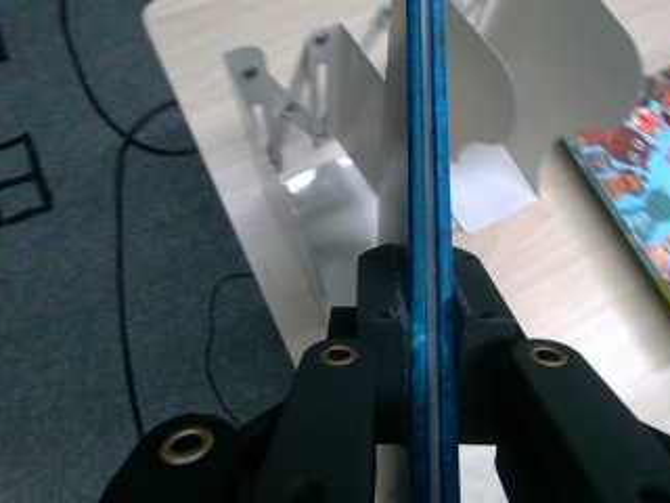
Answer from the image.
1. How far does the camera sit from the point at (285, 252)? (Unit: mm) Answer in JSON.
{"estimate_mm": 394}
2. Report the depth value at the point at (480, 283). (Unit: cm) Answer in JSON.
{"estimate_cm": 8.6}
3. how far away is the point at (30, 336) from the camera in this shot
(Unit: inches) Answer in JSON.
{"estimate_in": 39.0}
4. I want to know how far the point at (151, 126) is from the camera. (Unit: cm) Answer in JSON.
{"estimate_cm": 113.3}
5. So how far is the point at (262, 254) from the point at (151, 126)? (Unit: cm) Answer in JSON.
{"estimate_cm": 88.4}
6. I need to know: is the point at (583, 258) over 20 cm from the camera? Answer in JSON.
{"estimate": true}
